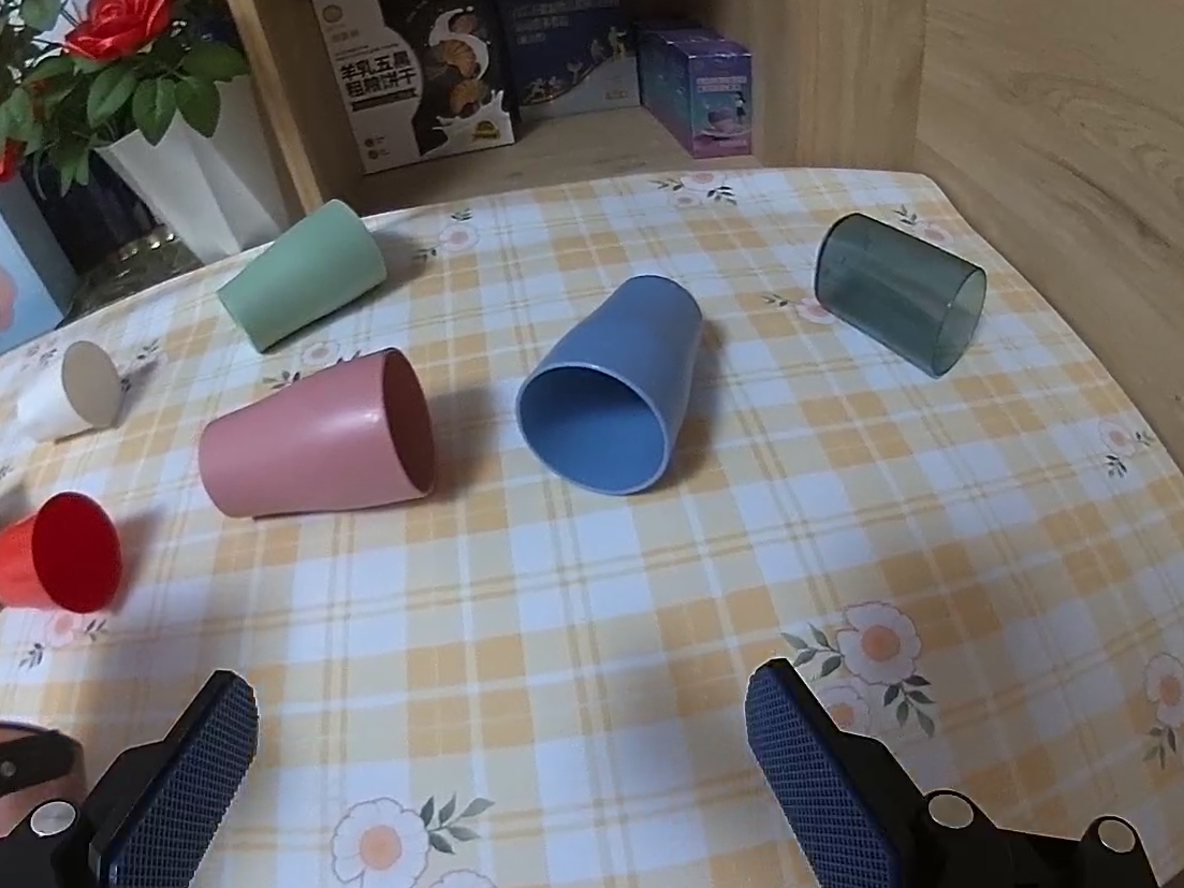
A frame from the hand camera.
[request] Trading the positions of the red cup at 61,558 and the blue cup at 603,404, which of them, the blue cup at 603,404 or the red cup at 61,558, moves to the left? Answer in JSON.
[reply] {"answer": "the blue cup"}
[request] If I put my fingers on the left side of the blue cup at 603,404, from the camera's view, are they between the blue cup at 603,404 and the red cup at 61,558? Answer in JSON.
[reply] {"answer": "yes"}
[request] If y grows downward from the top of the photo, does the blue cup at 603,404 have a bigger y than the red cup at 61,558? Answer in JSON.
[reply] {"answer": "no"}
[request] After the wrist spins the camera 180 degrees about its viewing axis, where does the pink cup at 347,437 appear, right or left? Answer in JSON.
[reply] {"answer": "right"}
